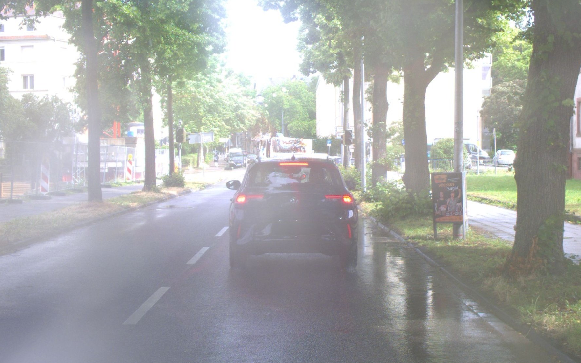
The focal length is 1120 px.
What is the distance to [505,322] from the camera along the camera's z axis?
11.0 metres

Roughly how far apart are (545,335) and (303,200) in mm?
5615

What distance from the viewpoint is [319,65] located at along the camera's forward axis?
62.1 m

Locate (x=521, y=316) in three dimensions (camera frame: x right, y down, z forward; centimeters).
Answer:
(220, 128, 1073)

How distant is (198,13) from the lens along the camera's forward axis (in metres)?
45.0

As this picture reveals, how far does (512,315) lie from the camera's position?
35.5 feet

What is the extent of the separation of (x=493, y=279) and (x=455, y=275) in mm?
1900

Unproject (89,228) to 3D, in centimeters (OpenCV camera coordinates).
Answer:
(-469, 109, 2621)

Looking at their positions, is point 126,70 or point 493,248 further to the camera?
point 126,70

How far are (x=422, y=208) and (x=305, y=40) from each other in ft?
114

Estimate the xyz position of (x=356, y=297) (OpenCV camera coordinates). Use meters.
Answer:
(0.86, 1.49, 14.55)

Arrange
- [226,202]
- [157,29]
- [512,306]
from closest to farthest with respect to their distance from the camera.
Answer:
[512,306]
[226,202]
[157,29]

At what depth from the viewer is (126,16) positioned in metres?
41.8

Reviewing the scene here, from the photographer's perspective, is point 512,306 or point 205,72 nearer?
point 512,306

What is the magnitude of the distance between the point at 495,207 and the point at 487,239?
14058 millimetres

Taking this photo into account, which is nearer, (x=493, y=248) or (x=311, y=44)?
(x=493, y=248)

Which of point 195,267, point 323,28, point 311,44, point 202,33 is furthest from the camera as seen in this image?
point 311,44

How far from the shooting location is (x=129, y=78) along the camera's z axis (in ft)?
143

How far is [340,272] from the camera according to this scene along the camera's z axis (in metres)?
14.7

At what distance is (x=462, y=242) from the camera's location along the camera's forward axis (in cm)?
1992

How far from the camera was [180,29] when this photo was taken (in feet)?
144

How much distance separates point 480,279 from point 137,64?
31468 millimetres

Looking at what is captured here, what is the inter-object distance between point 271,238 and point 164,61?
28572 millimetres
